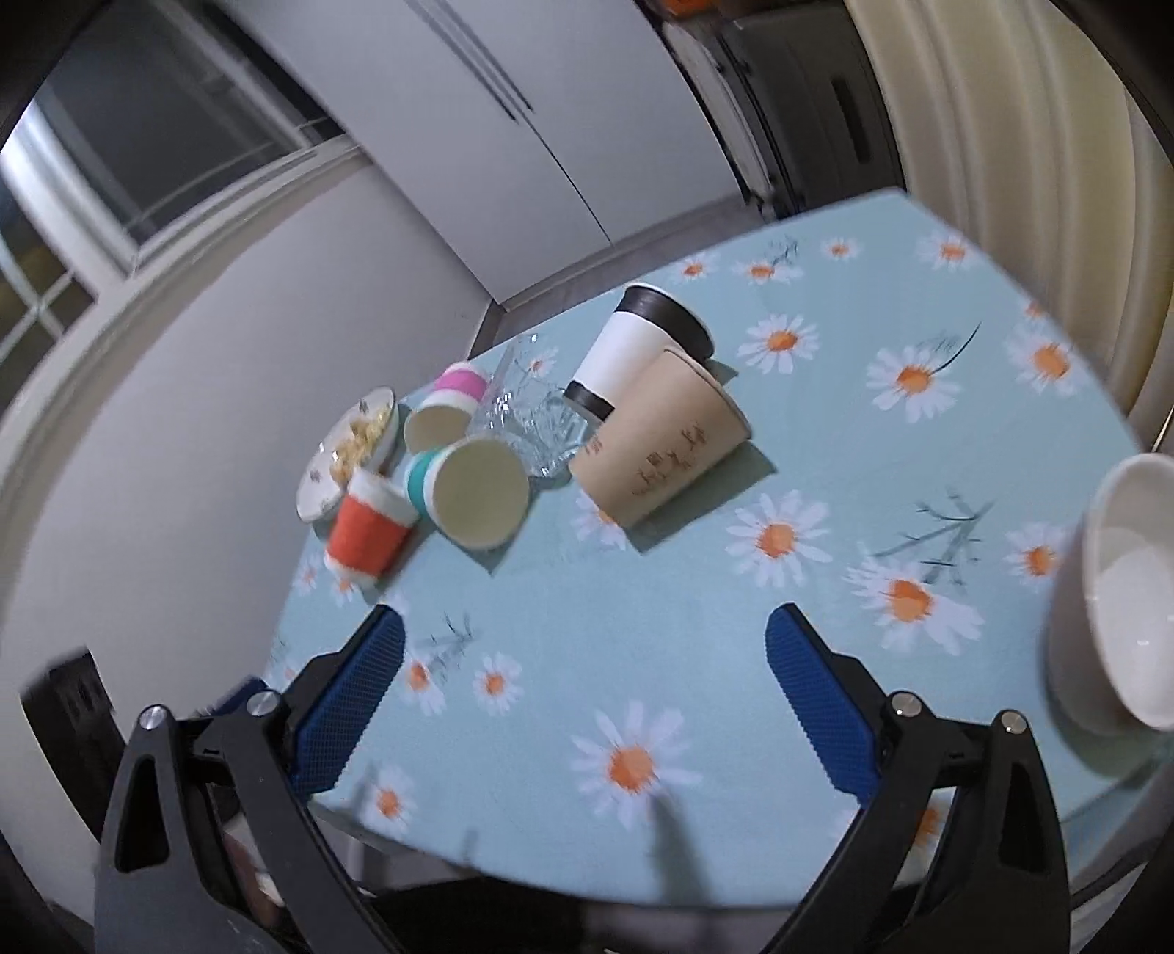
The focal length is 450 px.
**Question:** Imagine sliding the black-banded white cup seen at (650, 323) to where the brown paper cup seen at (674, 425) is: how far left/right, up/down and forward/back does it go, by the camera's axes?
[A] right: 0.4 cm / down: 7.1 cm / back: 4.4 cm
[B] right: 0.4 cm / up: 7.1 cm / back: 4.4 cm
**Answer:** [A]

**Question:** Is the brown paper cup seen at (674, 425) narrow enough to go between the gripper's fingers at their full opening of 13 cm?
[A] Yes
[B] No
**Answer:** [A]

